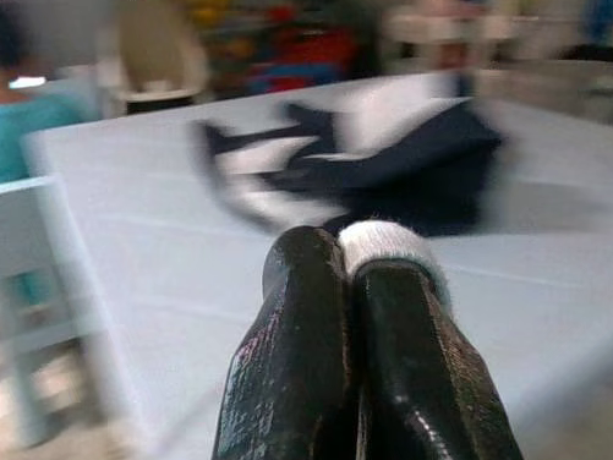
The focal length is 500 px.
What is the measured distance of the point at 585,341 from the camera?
0.307 metres

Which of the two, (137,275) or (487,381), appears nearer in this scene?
(487,381)

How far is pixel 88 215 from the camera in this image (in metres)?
0.485

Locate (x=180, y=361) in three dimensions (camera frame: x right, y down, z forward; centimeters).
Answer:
(-7.6, 7.9, 29.8)

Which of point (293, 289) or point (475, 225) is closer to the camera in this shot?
point (293, 289)

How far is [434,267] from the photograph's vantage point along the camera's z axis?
85mm

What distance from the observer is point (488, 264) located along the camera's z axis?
389 millimetres

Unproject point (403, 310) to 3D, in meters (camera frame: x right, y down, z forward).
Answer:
(0.013, 0.011, 0.070)

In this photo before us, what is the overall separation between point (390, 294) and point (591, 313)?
1.049 ft

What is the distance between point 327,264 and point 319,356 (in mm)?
21

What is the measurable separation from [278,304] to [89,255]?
1.280 ft

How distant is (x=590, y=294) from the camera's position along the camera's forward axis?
35.2cm

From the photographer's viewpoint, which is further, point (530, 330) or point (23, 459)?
point (23, 459)

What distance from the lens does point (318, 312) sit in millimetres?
68

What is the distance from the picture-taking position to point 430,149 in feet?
1.289

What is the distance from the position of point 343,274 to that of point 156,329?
27.2 cm

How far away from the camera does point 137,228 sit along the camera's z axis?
459 mm

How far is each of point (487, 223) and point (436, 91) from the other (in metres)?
0.129

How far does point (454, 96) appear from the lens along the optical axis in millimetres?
400

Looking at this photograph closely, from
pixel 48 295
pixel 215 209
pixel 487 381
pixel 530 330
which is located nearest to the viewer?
pixel 487 381

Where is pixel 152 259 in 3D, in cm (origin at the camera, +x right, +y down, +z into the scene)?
(-12.6, 2.4, 40.6)

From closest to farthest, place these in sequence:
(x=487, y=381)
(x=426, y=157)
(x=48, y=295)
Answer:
(x=487, y=381) → (x=426, y=157) → (x=48, y=295)
